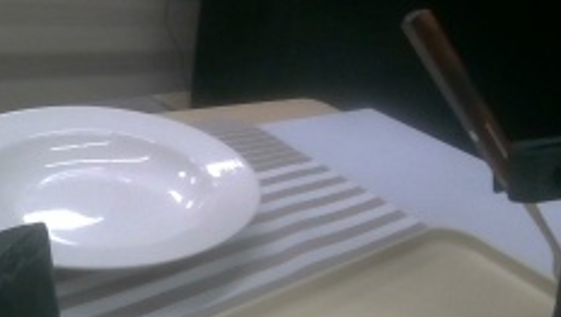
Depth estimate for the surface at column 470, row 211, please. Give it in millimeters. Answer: ~481 millimetres
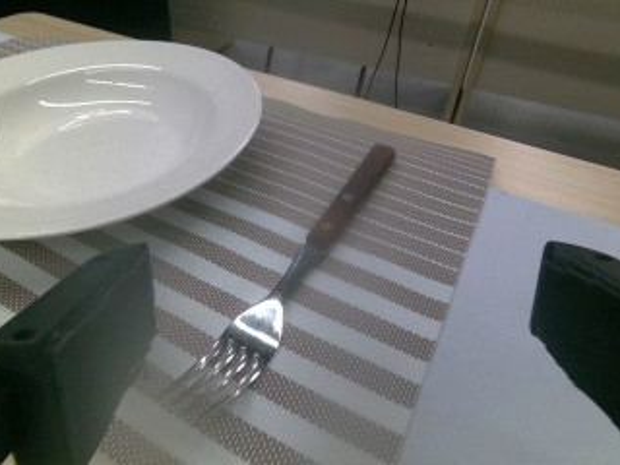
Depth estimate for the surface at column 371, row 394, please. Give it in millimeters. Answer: ~163 millimetres
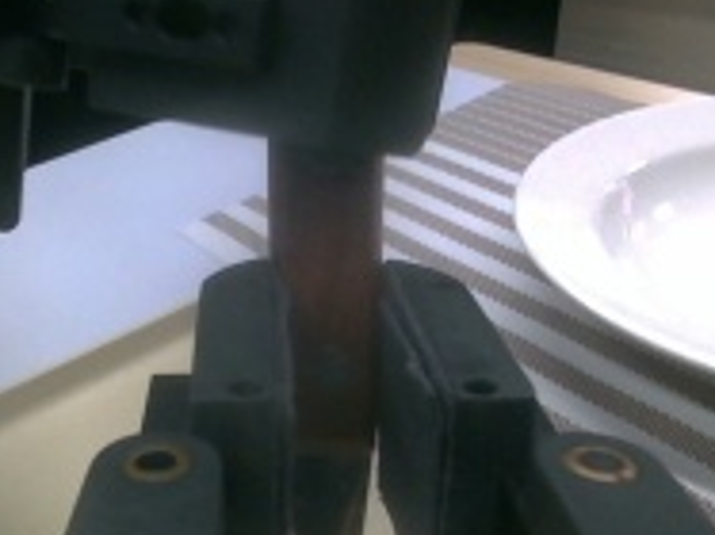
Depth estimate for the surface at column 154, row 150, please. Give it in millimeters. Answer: ~470 millimetres
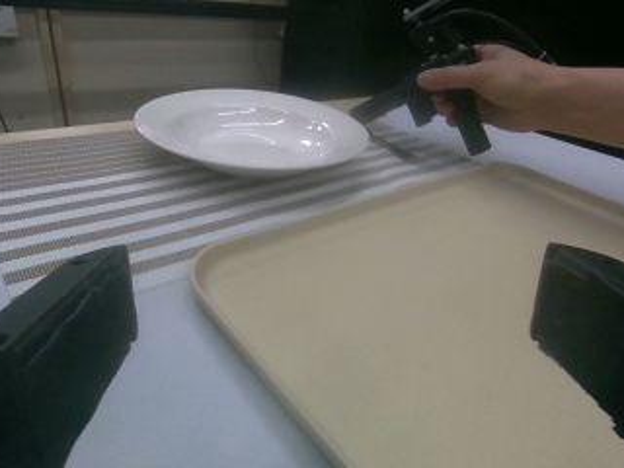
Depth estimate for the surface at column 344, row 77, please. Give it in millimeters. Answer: ~1486 millimetres
